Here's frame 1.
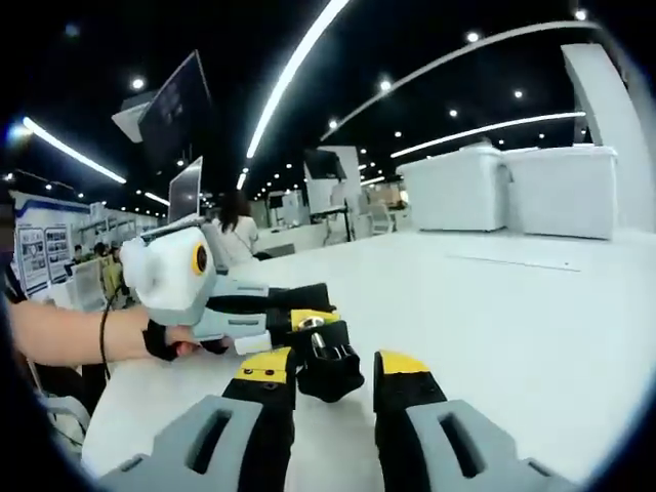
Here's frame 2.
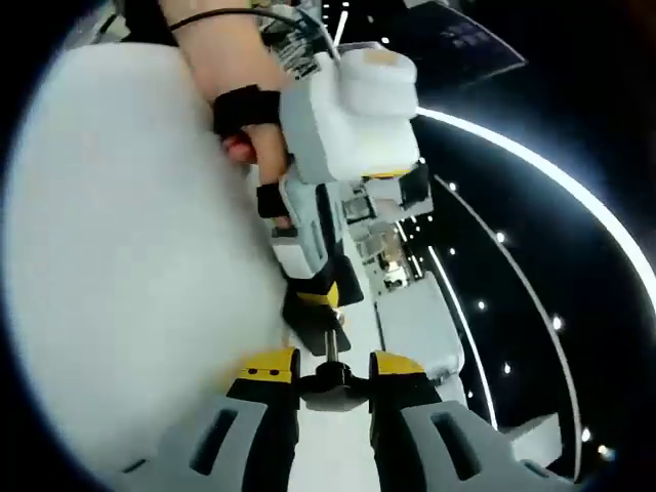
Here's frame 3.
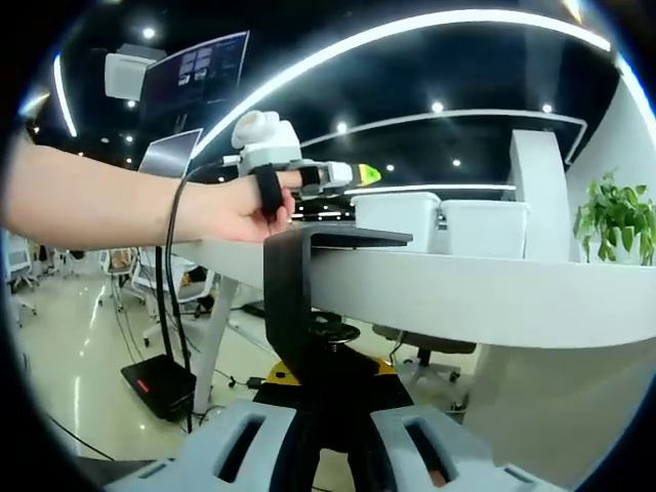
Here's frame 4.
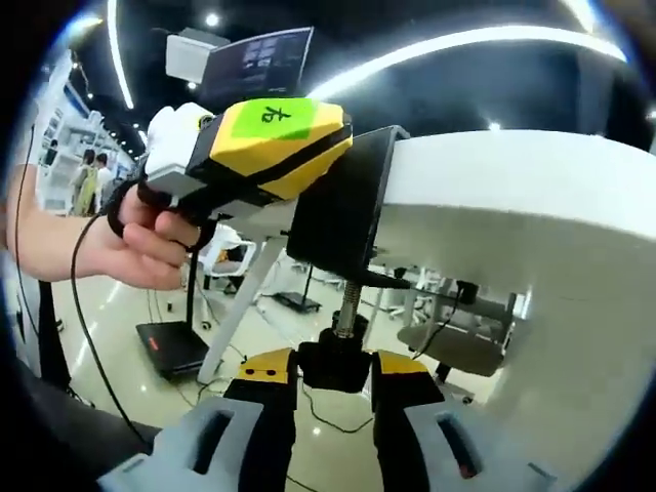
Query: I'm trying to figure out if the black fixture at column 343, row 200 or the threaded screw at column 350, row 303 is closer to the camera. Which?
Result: The black fixture is in front.
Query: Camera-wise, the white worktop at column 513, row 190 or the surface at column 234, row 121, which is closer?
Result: That's the white worktop at column 513, row 190.
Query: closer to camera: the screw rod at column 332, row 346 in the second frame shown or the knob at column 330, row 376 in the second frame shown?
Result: The closer one is the knob.
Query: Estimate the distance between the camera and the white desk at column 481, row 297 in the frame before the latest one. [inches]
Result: That's 2.0 in.
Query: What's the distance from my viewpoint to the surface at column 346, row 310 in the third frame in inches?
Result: That's 3.0 in.
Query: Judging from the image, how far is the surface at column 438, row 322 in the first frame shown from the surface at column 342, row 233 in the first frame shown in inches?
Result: About 84.4 in.
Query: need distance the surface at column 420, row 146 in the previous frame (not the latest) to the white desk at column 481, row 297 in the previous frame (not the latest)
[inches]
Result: Approximately 160.1 in.
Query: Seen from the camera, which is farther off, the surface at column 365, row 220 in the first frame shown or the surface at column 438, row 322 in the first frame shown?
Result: The surface at column 365, row 220 in the first frame shown is further.
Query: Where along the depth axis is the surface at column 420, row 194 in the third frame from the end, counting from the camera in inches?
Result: About 79.8 in.
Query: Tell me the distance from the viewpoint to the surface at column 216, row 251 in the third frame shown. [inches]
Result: Somewhere near 5.7 in.
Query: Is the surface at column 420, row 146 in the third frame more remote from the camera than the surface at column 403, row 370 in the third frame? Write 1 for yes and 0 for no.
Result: 1
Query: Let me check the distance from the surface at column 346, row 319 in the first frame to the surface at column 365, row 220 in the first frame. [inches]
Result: 115.0 in
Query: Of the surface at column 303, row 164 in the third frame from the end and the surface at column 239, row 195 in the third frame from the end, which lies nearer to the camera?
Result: I'd say the surface at column 303, row 164 in the third frame from the end.
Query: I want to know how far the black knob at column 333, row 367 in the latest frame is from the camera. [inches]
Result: Close to 3.6 in.
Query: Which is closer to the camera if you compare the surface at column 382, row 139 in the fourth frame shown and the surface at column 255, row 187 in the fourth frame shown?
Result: It's the surface at column 382, row 139 in the fourth frame shown.
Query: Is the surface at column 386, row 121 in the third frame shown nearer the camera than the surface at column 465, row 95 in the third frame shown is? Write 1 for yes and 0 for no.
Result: 0
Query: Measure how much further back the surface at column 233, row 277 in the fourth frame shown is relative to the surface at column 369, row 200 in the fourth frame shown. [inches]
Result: The surface at column 233, row 277 in the fourth frame shown is farther by 57.0 in.
